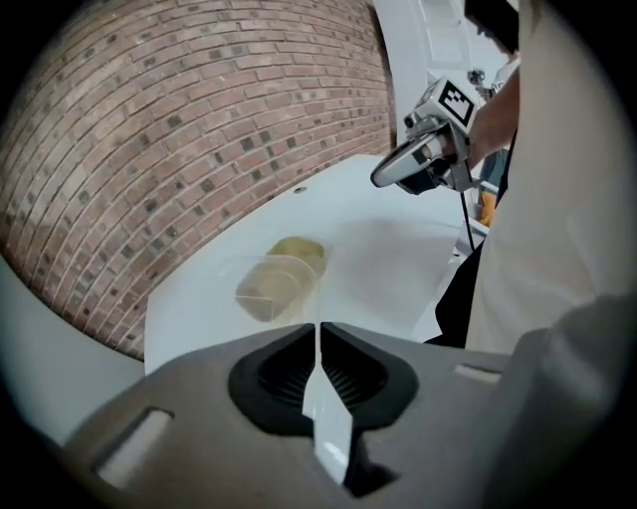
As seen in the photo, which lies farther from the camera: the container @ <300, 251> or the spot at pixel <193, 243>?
The spot at pixel <193, 243>.
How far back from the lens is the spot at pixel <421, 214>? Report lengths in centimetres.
33.7 cm.
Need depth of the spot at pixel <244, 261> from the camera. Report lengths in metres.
0.365 m.
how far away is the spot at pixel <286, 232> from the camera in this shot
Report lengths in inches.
16.0 in.
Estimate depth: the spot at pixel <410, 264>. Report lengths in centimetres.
25.6 cm.
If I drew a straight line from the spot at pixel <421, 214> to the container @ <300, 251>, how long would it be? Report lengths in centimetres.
31.9 cm.
